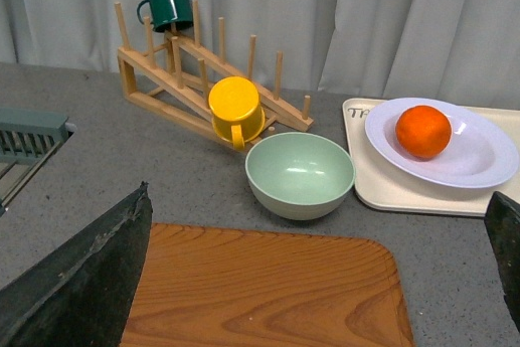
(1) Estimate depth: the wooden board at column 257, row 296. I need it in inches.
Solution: Approx. 15.5 inches
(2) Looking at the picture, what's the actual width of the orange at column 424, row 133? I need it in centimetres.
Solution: Approx. 7.9 centimetres
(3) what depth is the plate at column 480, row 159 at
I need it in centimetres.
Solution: Approx. 61.9 centimetres
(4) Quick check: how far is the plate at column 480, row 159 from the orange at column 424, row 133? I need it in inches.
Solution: Approx. 4.9 inches
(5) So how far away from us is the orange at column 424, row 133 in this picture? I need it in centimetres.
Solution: Approx. 56.7 centimetres
